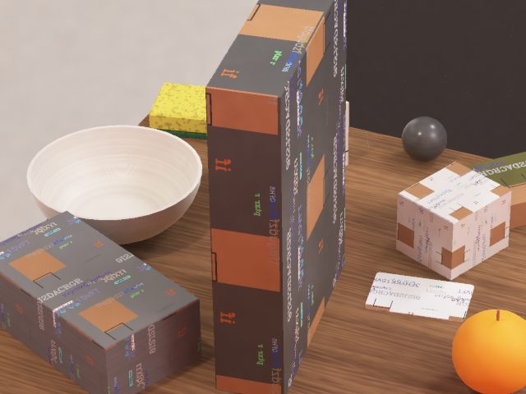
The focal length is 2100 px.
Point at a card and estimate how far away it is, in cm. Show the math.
Position in the image: (419, 296)
Edge pixels: (370, 289), (469, 303)
Span in pixels = sqrt((469 - 370)^2 + (303 - 289)^2) = 100 px
Real span: about 8.6 cm
Distance = focal length * real span / span in pixels = 2100 * 8.6 / 100 = 180.6 cm
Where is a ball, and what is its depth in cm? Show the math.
Position in the image: (424, 139)
Edge pixels: (424, 116), (424, 161)
Span in pixels = 161 - 116 = 45 px
Real span: about 4.2 cm
Distance = focal length * real span / span in pixels = 2100 * 4.2 / 45 = 196.0 cm
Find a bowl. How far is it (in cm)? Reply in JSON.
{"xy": [117, 180], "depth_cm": 194.0}
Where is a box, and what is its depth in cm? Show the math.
Position in the image: (453, 220)
Edge pixels: (400, 251), (505, 188)
Span in pixels = sqrt((505 - 400)^2 + (251 - 188)^2) = 122 px
Real span: about 10.8 cm
Distance = focal length * real span / span in pixels = 2100 * 10.8 / 122 = 185.9 cm
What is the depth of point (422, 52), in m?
2.37
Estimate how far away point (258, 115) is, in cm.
154.2
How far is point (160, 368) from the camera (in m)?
1.70
